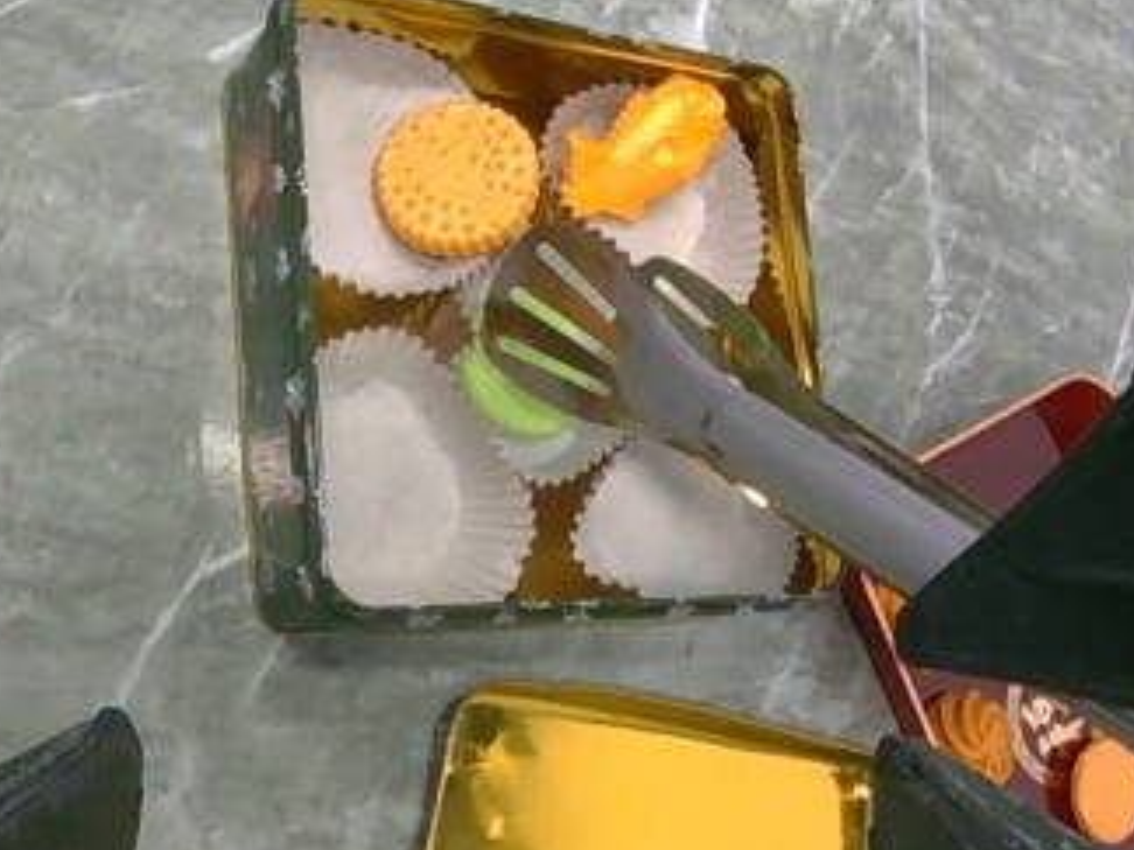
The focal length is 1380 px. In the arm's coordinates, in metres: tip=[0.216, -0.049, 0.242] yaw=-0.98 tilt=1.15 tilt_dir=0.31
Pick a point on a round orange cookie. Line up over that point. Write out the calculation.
Round orange cookie: at (460, 169)
Going straight down, the gripper lands at: (56, 806)
Error right in the image ≈ 0.092 m
Error up in the image ≈ 0.186 m
Image right, in the arm's axes = (cos(yaw), sin(yaw)) = (cos(-0.98), sin(-0.98)) = (0.557, -0.830)
Image up, in the arm's axes = (-sin(yaw), cos(yaw)) = (0.830, 0.557)
Move = error right · image right + error up · image up = 0.092 · (0.557, -0.830) + 0.186 · (0.830, 0.557) = (0.206, 0.027) m
Target = tip + move = (0.216, -0.049) + (0.206, 0.027) = (0.422, -0.022) m
Length of the move = √(0.206² + 0.027²) = 0.208 m
Lined up before the move (within 0.02 m)? 0.208 ≥ 0.02, so no
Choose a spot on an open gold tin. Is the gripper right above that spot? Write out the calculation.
Open gold tin: at (253, 274)
Going straight down, the gripper lands at: (56, 806)
Error right in the image ≈ 0.037 m
Error up in the image ≈ 0.145 m
Image right, in the arm's axes = (cos(yaw), sin(yaw)) = (cos(-0.98), sin(-0.98)) = (0.557, -0.830)
Image up, in the arm's axes = (-sin(yaw), cos(yaw)) = (0.830, 0.557)
Move = error right · image right + error up · image up = 0.037 · (0.557, -0.830) + 0.145 · (0.830, 0.557) = (0.141, 0.050) m
Target = tip + move = (0.216, -0.049) + (0.141, 0.050) = (0.357, 0.001) m
Length of the move = √(0.141² + 0.050²) = 0.150 m
Lined up (within 0.02 m)? 0.150 ≥ 0.02, so no
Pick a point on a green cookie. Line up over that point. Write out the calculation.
Green cookie: at (516, 393)
Going straight down, the gripper lands at: (56, 806)
Error right in the image ≈ 0.117 m
Error up in the image ≈ 0.125 m
Image right, in the arm's axes = (cos(yaw), sin(yaw)) = (cos(-0.98), sin(-0.98)) = (0.557, -0.830)
Image up, in the arm's axes = (-sin(yaw), cos(yaw)) = (0.830, 0.557)
Move = error right · image right + error up · image up = 0.117 · (0.557, -0.830) + 0.125 · (0.830, 0.557) = (0.169, -0.027) m
Target = tip + move = (0.216, -0.049) + (0.169, -0.027) = (0.385, -0.076) m
Length of the move = √(0.169² + (-0.027)²) = 0.171 m
Lined up before the move (within 0.02 m)? 0.171 ≥ 0.02, so no
